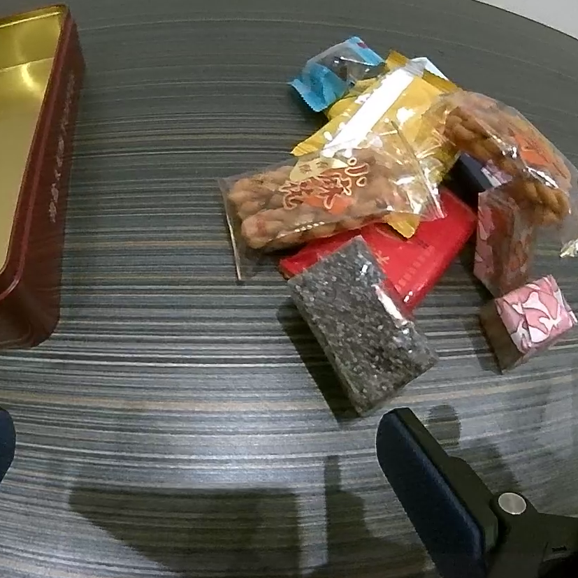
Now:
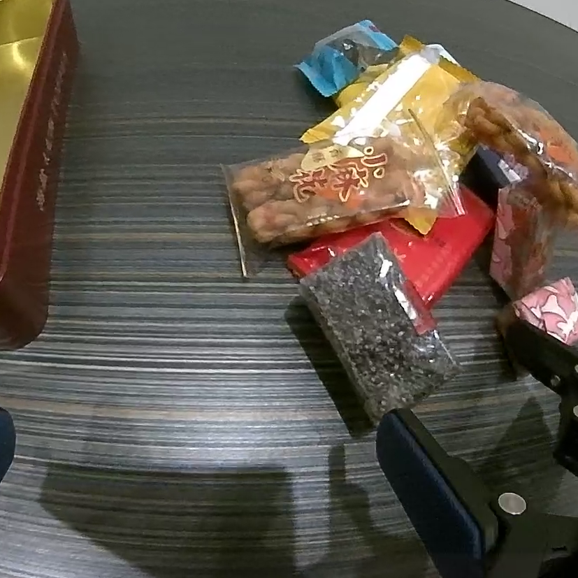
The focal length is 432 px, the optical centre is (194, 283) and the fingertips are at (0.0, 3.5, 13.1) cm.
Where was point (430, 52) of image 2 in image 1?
[415, 65]
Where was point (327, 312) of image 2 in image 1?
[311, 309]
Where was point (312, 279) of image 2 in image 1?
[298, 279]
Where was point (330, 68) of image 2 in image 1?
[320, 84]
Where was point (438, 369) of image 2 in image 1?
[416, 359]
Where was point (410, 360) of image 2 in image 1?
[389, 351]
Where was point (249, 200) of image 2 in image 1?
[242, 209]
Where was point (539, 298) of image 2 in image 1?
[520, 294]
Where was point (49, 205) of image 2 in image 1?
[60, 217]
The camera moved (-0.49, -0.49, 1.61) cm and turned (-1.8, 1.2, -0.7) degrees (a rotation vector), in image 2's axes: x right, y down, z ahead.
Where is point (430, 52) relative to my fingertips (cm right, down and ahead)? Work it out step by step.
In image 1: (415, 65)
Lens distortion: too large to triangulate
Depth ≈ 17.4 cm
Right of the camera ≈ 12.1 cm
Down from the camera ≈ -11.9 cm
From the fingertips = (right, down, depth) − fingertips = (12.1, -11.9, 17.4) − (0.0, 3.5, 13.1) = (12.1, -15.4, 4.3) cm
Would the fingertips close on that exact spot? no
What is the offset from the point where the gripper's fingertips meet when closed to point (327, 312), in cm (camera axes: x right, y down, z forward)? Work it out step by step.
In image 1: (311, 309)
Lens distortion: small
With the camera's turn undone = (311, 309) rotated by (1.8, -1.2, 0.7) degrees = (301, 297)
Shift in x = 301 − 327 = -26 px
Pixels from centre = 301 − 194 = 107 px
Depth = (focal length × move right − pixels from centre × move ahead) ÷ shift = (432 × (-0.49) − 107 × 1.61) ÷ (-26) = (-211.68 − 172.27) ÷ (-26) = -383.95 ÷ (-26) = 14.8 cm
Right of the camera = (x − centre x) × depth ÷ focal length = (327 − 194) × 14.8 ÷ 432 = 4.6 cm
Down from the camera = (y − centre y) × depth ÷ focal length = (312 − 283) × 14.8 ÷ 432 = 1.0 cm
From the fingertips = (right, down, depth) − fingertips = (4.6, 1.0, 14.8) − (0.0, 3.5, 13.1) = (4.6, -2.5, 1.7) cm
Would the fingertips close on that exact spot? no
